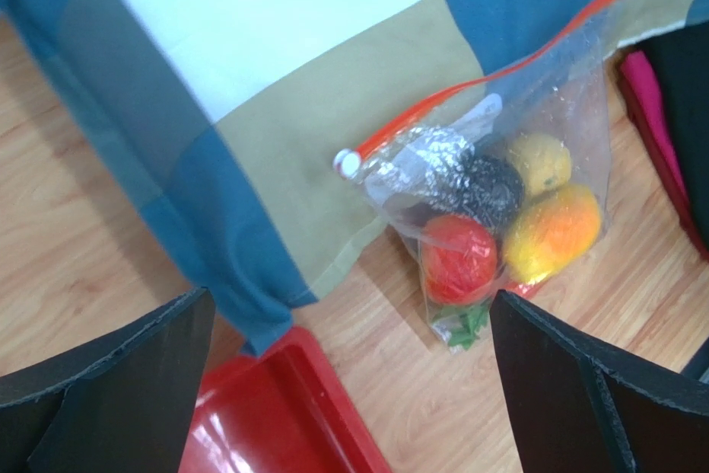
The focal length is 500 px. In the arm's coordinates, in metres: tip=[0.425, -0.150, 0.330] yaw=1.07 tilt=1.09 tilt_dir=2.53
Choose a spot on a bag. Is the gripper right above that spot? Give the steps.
Bag: at (501, 176)
Going straight down, the gripper lands at: (285, 323)
Gap right in the picture ~ 0.177 m
Gap up in the picture ~ 0.128 m
Picture right, in the arm's axes = (cos(yaw), sin(yaw)) = (cos(1.07), sin(1.07)) = (0.480, 0.877)
Picture up, in the arm's axes = (-sin(yaw), cos(yaw)) = (-0.877, 0.480)
Move = gap right * picture right + gap up * picture up = 0.177 * (0.480, 0.877) + 0.128 * (-0.877, 0.480) = (-0.027, 0.217) m
Goal = tip + move = (0.425, -0.150) + (-0.027, 0.217) = (0.398, 0.067) m
Length of the move = sqrt((-0.027)**2 + 0.217**2) = 0.219 m
Lined up (within 0.02 m)? 0.219 >= 0.02, so no
